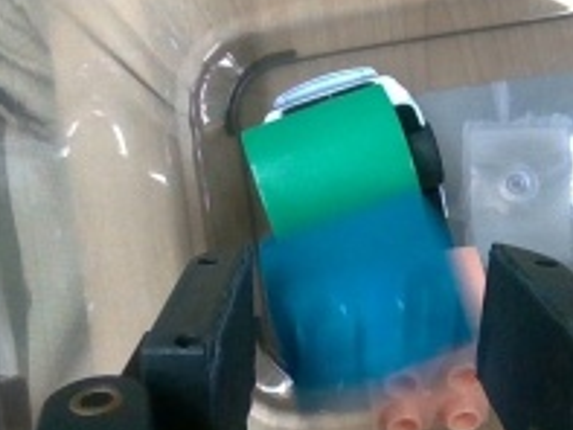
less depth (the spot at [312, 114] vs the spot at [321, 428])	The spot at [312, 114]
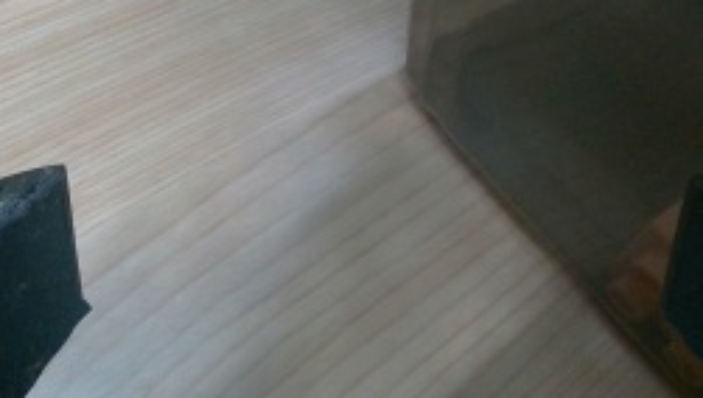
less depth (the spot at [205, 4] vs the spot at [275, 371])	The spot at [275, 371]
